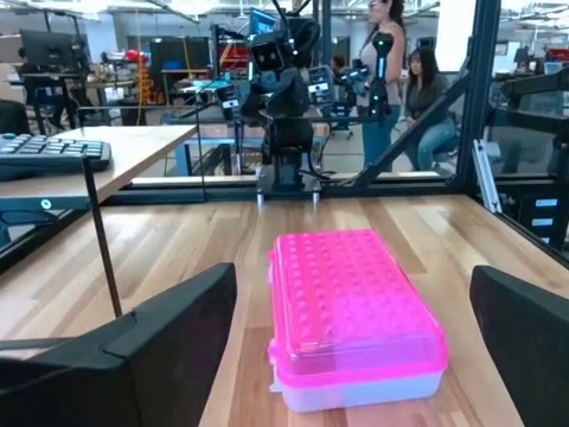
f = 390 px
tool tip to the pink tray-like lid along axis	5.5 inches.
